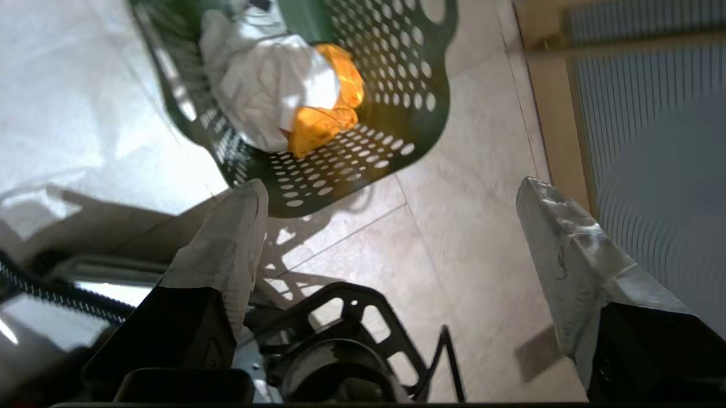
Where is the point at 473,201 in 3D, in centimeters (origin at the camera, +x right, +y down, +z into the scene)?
(25.8, -0.4, 86.8)

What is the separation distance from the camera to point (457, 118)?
80.0 cm

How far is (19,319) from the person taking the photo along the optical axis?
623 mm

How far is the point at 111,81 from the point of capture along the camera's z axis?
58.1cm

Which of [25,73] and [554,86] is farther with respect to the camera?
[554,86]

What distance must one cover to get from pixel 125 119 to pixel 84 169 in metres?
0.105

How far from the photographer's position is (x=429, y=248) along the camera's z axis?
86.6 centimetres

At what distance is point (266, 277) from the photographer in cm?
75.1

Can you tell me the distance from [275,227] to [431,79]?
16.88 inches

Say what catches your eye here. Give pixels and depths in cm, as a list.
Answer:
- white garment (268, 81): 52.0 cm
- basket (361, 162): 50.0 cm

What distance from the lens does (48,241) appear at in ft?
1.997

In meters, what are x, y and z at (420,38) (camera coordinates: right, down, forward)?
(0.069, -0.196, 0.439)

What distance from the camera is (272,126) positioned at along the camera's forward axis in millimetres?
530

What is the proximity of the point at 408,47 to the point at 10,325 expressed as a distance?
30.74 inches

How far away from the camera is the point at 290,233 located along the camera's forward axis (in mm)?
741

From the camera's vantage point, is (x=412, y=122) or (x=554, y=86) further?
(x=554, y=86)

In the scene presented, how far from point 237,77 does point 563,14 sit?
23.52 inches
